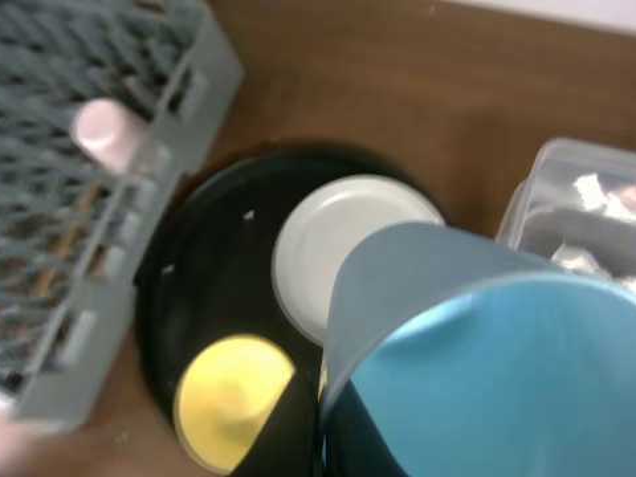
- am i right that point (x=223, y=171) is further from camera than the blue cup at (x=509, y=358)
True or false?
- True
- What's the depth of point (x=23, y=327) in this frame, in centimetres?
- ~49 cm
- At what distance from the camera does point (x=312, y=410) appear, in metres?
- ~0.08 m
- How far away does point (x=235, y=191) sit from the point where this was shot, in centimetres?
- ~52 cm
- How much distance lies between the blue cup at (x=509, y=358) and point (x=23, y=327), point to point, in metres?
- ~0.54 m
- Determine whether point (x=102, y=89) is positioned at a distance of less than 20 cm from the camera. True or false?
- False
